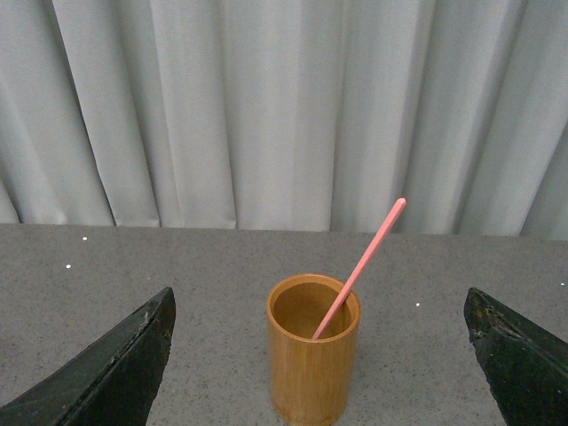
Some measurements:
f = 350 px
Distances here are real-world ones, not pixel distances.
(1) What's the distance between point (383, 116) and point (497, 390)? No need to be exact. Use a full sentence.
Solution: The segment joining point (383, 116) and point (497, 390) has a length of 52 centimetres.
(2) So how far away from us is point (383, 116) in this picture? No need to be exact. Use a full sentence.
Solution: Point (383, 116) sits 55 centimetres from the camera.
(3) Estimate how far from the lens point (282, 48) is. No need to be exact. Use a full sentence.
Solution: Point (282, 48) lies at roughly 49 centimetres from the camera.
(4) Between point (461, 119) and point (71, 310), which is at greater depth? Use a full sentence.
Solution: Of point (461, 119) and point (71, 310), the one sitting further away is point (461, 119).
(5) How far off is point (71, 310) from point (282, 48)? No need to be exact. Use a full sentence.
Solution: The distance separating point (282, 48) and point (71, 310) is roughly 46 centimetres.
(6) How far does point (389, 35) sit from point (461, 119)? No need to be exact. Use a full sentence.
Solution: Measured in 3D, the distance from point (461, 119) to point (389, 35) is 18 centimetres.
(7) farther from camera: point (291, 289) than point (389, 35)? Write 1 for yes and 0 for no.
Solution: 0
